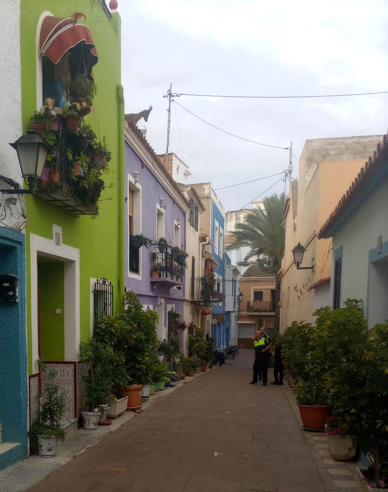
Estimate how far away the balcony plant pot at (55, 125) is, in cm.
634.8
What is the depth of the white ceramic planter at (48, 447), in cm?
605.1
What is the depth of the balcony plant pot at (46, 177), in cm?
625.8
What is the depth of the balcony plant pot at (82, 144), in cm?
696.9
